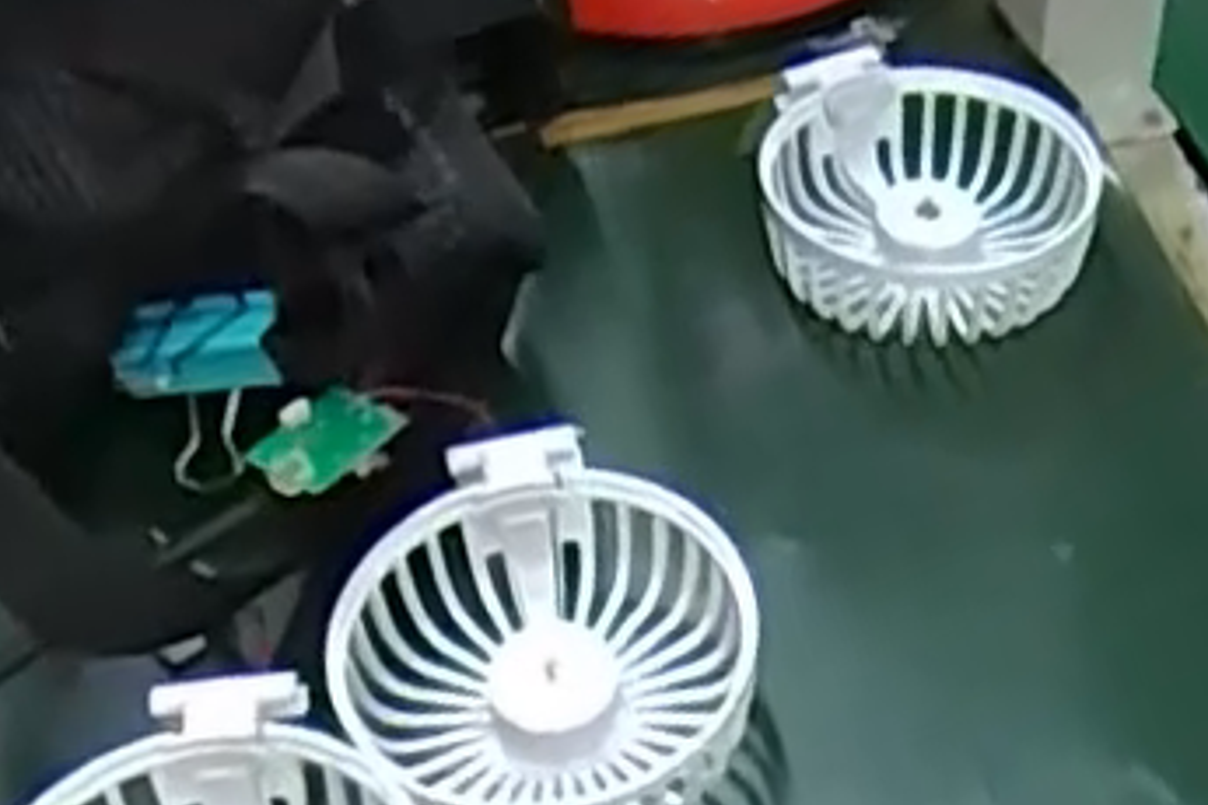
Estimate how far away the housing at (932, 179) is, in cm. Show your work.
Opposite edges: (757, 179), (1107, 179)
Actual span ≈ 9.5 cm
Apparent span = 1107 - 757 = 350 px
Focal length ≈ 1970 px
Distance = focal length · actual span / apparent span = 1970 · 9.5 / 350 = 53.5 cm
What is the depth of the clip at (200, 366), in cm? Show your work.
Opposite edges: (200, 293), (200, 494)
Actual span ≈ 4.8 cm
Apparent span = 494 - 293 = 201 px
Distance = focal length · actual span / apparent span = 1970 · 4.8 / 201 = 47.0 cm
